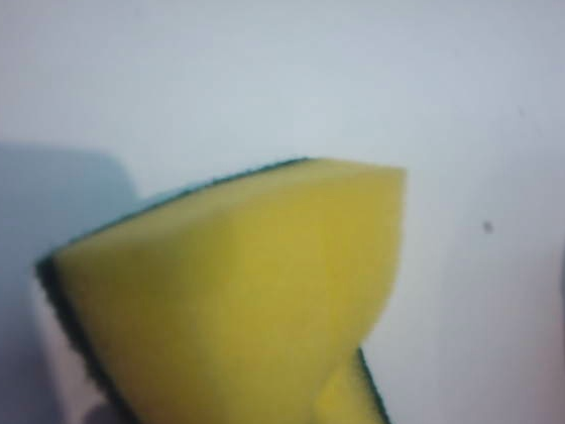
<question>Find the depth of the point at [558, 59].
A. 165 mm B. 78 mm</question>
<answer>A. 165 mm</answer>
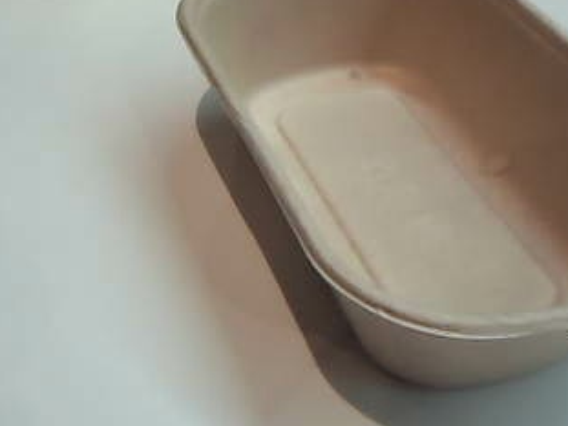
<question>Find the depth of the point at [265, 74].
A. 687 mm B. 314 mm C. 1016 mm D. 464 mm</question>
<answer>B. 314 mm</answer>
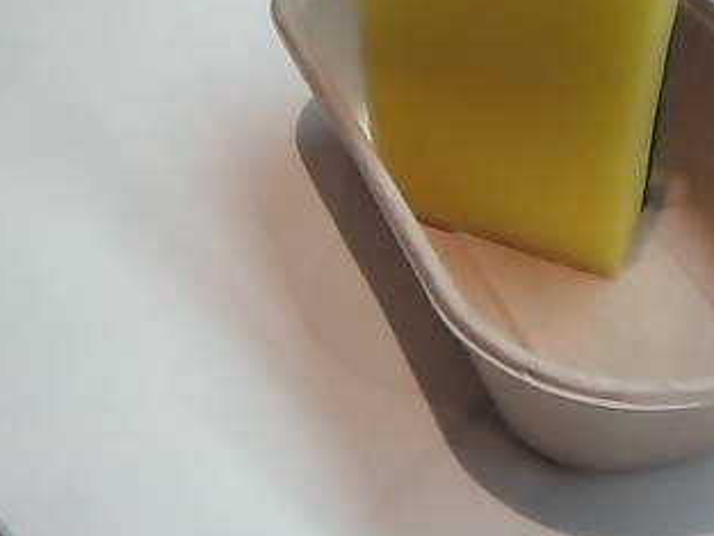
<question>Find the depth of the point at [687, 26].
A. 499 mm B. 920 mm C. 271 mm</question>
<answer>C. 271 mm</answer>
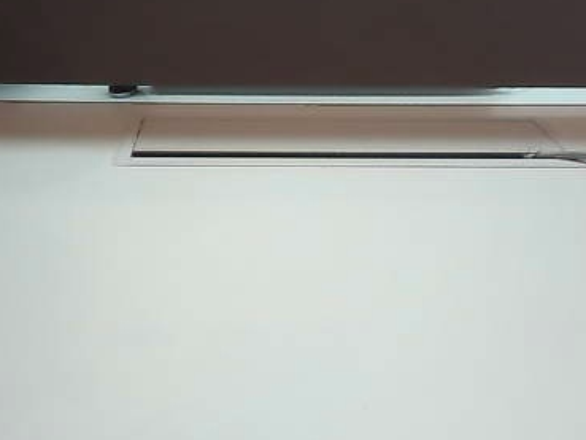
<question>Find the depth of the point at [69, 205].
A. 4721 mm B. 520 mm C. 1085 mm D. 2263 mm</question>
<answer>B. 520 mm</answer>
